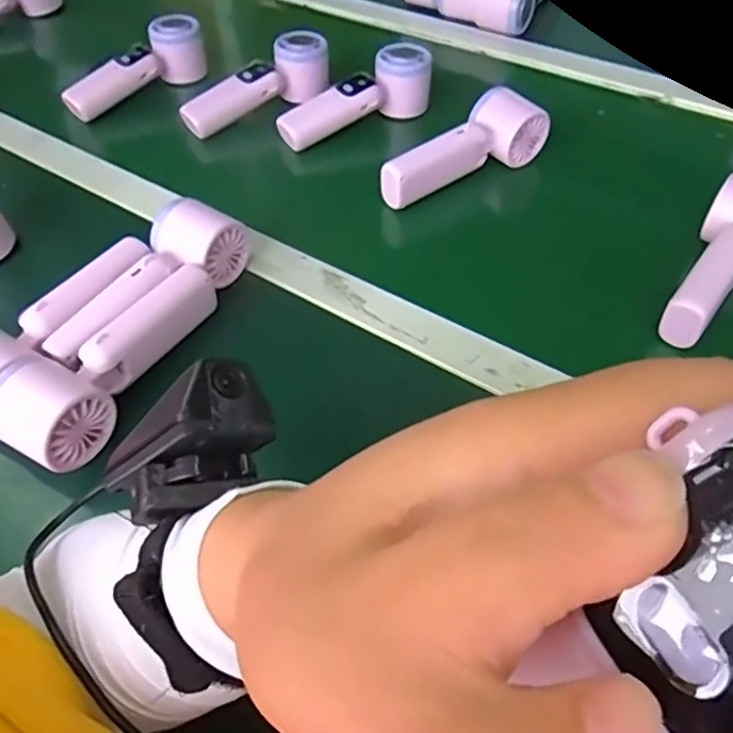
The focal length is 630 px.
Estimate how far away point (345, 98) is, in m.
0.607
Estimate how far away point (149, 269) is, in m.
0.438
